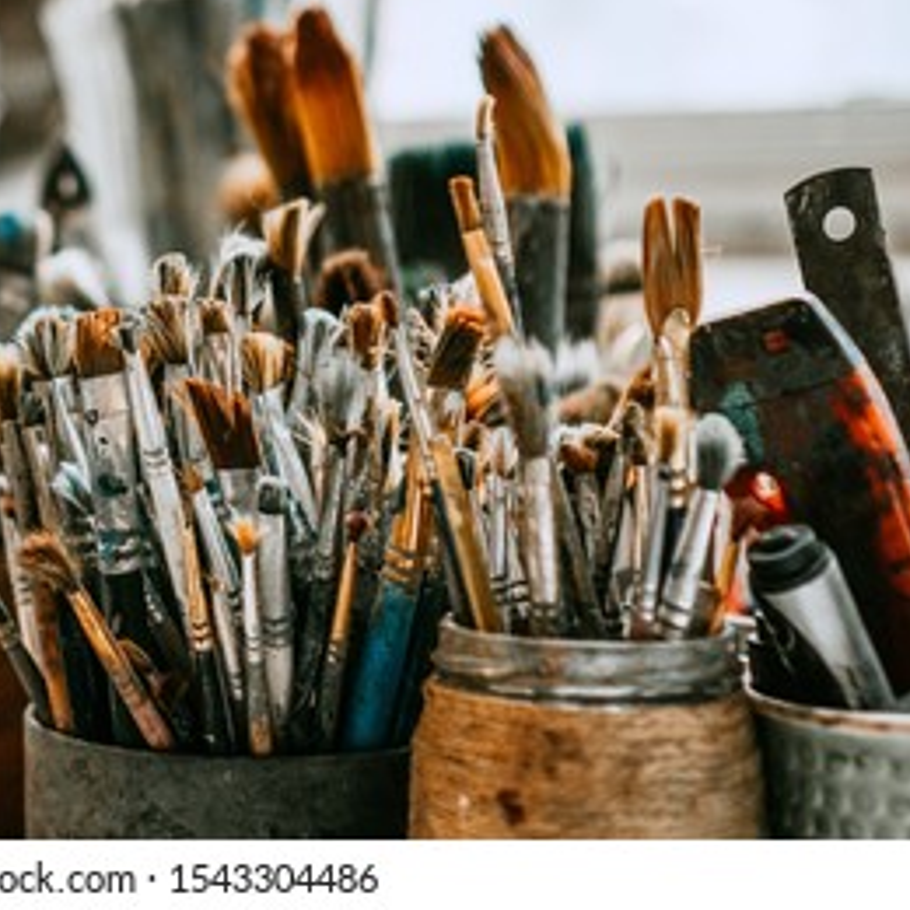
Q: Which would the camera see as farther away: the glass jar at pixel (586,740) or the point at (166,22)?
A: the point at (166,22)
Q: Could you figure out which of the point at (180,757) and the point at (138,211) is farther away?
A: the point at (138,211)
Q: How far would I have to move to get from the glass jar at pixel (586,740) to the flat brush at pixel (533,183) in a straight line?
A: 6.5 in
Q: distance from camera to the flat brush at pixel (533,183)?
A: 29.2 in
